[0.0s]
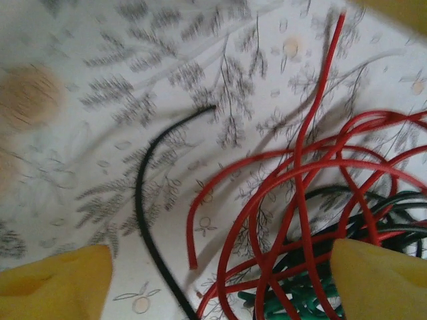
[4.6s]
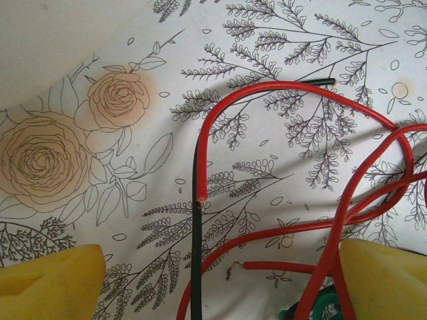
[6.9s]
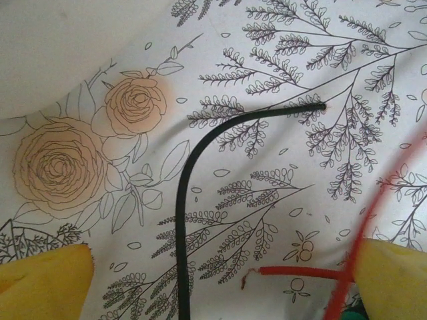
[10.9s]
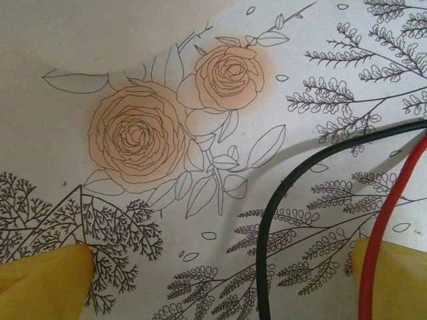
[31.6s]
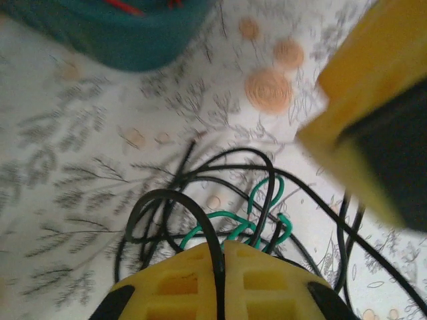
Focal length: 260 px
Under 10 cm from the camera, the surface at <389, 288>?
No
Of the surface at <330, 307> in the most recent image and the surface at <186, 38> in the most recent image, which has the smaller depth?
I'd say the surface at <330, 307> in the most recent image.
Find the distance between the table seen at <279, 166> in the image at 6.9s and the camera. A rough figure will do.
The depth is 12 cm.
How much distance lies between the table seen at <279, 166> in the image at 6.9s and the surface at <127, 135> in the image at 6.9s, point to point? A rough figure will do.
That's roughly 7 cm.
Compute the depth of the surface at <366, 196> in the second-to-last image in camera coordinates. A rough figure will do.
It's roughly 10 cm from the lens.
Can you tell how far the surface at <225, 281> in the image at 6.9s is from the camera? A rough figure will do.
Around 11 cm.
